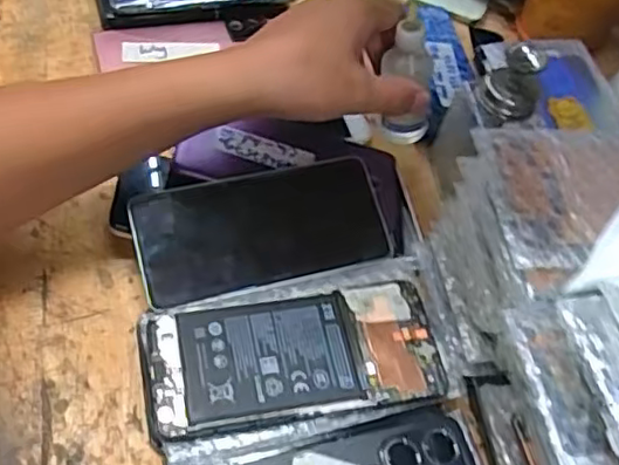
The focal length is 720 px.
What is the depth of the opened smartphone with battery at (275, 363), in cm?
40.7
